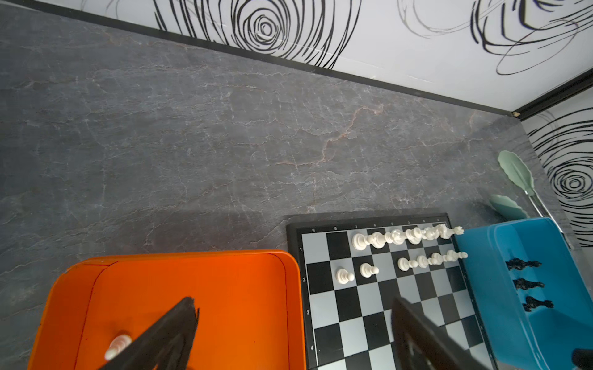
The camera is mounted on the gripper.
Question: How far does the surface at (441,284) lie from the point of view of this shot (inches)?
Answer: 11.7 inches.

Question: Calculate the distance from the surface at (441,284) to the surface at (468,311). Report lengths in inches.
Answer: 2.1 inches.

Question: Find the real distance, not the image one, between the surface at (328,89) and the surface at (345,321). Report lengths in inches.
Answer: 13.2 inches.

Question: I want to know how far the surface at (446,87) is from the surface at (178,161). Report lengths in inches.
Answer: 23.6 inches.

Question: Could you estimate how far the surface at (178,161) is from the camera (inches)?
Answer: 9.9 inches.

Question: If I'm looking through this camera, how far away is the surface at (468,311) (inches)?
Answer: 11.7 inches.

